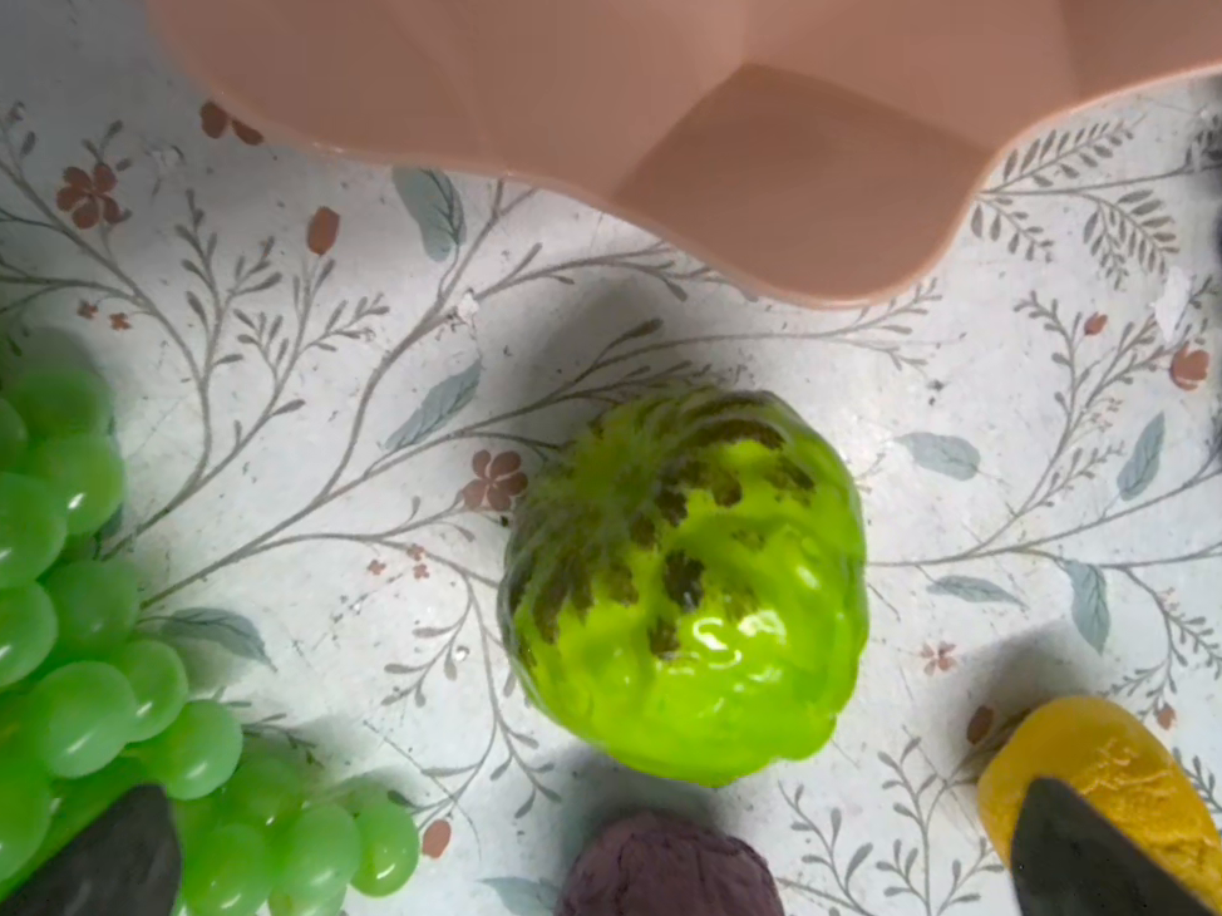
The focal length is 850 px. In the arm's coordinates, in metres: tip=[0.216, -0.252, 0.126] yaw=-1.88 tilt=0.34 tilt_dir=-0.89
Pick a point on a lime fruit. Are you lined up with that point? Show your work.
Lime fruit: at (688, 586)
Where the gripper would land: (522, 573)
Offset right in the picture ~ 0.025 m
Offset up in the picture ~ 0.004 m
Picture right, in the arm's axes = (cos(yaw), sin(yaw)) = (cos(-1.88), sin(-1.88)) = (-0.304, -0.953)
Picture up, in the arm's axes = (-sin(yaw), cos(yaw)) = (0.953, -0.304)
Move = offset right * picture right + offset up * picture up = 0.025 * (-0.304, -0.953) + 0.004 * (0.953, -0.304) = (-0.004, -0.025) m
Goal = tip + move = (0.216, -0.252) + (-0.004, -0.025) = (0.212, -0.277) m
Length of the move = sqrt((-0.004)**2 + (-0.025)**2) = 0.025 m
Lined up (within 0.02 m)? 0.025 >= 0.02, so no
